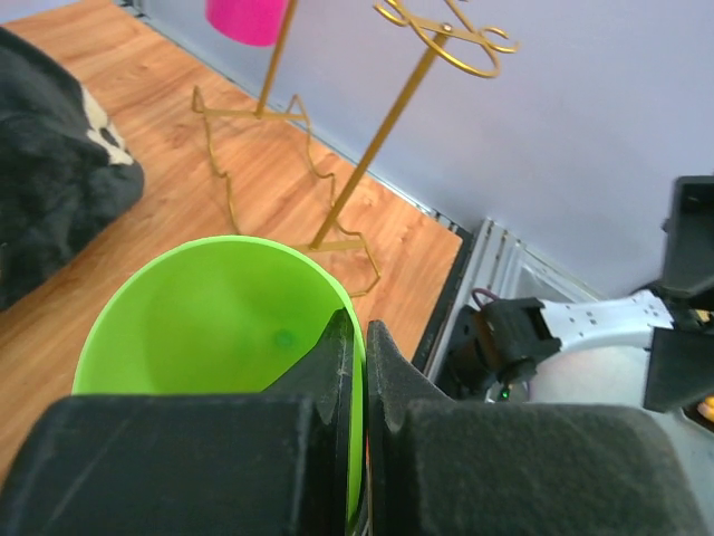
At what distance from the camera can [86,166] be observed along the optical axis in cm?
33.6

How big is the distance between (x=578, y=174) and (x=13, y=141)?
0.68 m

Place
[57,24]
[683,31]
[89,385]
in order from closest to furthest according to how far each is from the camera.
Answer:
[89,385], [683,31], [57,24]

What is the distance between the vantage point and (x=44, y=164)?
11.94 inches

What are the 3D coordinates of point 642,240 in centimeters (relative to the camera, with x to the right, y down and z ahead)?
(44.7, -5.0, 69.2)

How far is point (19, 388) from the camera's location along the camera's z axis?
0.38 meters

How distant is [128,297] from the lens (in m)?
0.13

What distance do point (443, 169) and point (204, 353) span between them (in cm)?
65.0

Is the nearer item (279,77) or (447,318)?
(447,318)

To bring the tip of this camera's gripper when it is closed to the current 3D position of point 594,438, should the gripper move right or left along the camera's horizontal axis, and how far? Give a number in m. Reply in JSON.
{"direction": "right", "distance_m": 0.018}

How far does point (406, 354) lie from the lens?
0.56 meters

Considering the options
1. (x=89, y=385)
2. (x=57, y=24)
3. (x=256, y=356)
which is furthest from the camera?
(x=57, y=24)

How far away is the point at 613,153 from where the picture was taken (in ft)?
2.05

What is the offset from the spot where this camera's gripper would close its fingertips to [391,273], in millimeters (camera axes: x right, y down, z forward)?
(39, -17, 473)

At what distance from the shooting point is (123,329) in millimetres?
132

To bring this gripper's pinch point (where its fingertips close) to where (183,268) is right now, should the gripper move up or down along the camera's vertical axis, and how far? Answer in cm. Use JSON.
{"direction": "up", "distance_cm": 2.0}

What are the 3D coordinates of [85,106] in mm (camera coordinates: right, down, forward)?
(-247, -147, 382)

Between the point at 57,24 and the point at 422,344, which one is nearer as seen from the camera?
the point at 422,344

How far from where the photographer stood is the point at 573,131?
62.5cm

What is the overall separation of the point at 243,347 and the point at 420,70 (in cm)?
26.8

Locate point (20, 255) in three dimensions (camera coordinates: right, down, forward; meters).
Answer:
(-0.244, -0.012, 0.306)

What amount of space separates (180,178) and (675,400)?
0.56 meters

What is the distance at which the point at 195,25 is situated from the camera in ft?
2.48

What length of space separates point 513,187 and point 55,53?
0.70m

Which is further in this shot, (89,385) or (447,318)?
(447,318)

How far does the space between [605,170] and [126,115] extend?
2.254 ft

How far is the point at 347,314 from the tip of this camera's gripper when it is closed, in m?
0.02
